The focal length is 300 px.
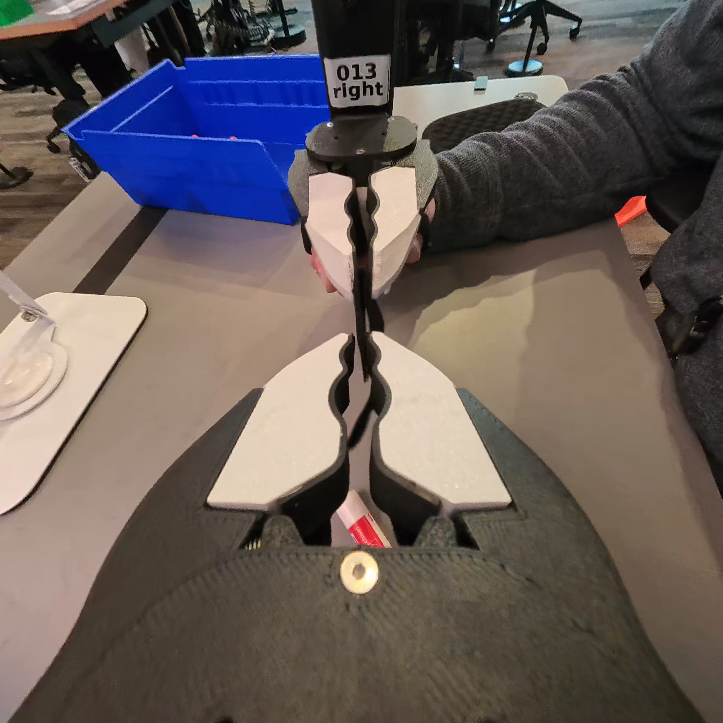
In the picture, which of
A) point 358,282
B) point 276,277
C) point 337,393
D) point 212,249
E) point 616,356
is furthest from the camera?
point 212,249

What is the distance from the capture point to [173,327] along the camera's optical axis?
0.322m

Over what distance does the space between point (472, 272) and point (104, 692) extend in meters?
0.338

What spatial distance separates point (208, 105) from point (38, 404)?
1.602 feet

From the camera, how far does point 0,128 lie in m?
2.792

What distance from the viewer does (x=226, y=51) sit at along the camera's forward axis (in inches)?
121.43

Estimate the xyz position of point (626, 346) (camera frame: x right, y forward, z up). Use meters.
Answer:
(0.221, 0.253, 0.012)

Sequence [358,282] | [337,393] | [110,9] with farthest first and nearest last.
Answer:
[110,9], [358,282], [337,393]

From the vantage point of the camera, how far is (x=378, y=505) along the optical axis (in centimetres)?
7.6

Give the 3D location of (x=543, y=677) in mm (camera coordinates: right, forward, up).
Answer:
(25, 41, -43)

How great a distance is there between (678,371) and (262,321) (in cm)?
35.4

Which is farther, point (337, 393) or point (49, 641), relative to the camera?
point (49, 641)

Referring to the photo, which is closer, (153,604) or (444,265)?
(153,604)

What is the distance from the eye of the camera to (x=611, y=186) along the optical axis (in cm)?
29.6

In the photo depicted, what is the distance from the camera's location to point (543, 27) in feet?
7.688

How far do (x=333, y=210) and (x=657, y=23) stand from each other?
4061 millimetres

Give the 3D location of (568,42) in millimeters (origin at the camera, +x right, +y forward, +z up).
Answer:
(1603, 2346, 2469)

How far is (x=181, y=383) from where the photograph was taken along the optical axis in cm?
28.6

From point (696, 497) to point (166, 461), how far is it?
0.380 metres

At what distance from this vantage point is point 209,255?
14.80 inches

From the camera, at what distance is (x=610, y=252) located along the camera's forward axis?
0.305 metres

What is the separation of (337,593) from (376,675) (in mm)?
10
